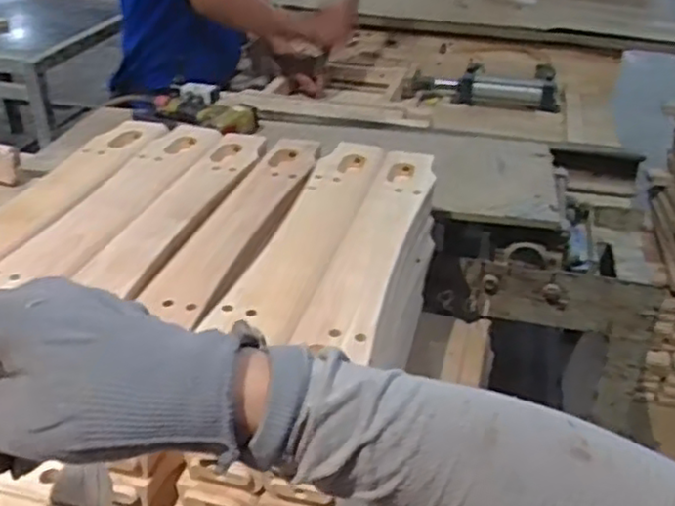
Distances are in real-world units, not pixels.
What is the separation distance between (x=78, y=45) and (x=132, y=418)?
2.67m

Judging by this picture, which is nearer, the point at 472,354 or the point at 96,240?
the point at 96,240

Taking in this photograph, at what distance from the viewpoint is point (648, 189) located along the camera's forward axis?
1928 mm

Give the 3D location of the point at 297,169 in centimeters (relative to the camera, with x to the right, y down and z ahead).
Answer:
(-4.8, -10.1, 82.9)

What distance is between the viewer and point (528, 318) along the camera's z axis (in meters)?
1.06

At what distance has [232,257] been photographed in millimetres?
666

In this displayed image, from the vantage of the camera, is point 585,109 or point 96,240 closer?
point 96,240

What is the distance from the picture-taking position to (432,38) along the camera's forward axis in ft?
5.84

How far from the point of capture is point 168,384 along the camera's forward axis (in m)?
0.24

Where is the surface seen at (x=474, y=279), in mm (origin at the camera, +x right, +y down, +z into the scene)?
(211, 41, 1053)

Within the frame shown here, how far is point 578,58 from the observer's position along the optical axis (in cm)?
161.9

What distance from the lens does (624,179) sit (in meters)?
1.25

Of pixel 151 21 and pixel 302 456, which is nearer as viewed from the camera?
pixel 302 456

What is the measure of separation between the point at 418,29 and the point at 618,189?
75.7 cm

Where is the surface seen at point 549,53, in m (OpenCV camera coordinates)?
(0.512, -0.483, 1.649)

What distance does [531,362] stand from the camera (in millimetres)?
1982

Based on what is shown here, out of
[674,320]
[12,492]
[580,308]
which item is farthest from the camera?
[674,320]

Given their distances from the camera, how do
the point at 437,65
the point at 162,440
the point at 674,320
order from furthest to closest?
the point at 437,65 > the point at 674,320 > the point at 162,440

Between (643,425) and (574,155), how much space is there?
0.76 metres

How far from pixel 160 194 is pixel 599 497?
0.60 metres

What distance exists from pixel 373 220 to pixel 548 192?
0.41 meters

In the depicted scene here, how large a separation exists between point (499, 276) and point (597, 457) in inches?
30.40

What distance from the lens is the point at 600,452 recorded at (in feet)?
0.91
